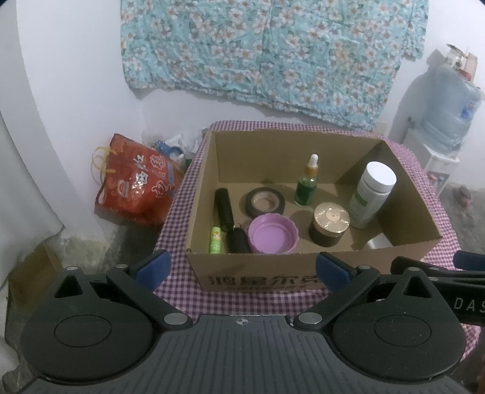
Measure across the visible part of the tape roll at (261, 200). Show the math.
Physical span ≈ 6.6 cm
Edge pixels: (245, 204), (284, 199)
Apparent span = √((284 - 245)² + (204 - 199)²) = 39 px
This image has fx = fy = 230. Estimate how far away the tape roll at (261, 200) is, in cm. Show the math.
Distance = focal length × physical span / apparent span = 230 × 6.6 / 39 = 38.9 cm
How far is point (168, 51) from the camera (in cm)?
80.6
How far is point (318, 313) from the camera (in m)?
0.063
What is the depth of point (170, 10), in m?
0.657
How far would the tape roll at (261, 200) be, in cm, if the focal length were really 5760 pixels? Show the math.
Distance = focal length × physical span / apparent span = 5760 × 6.6 / 39 = 974.8 cm
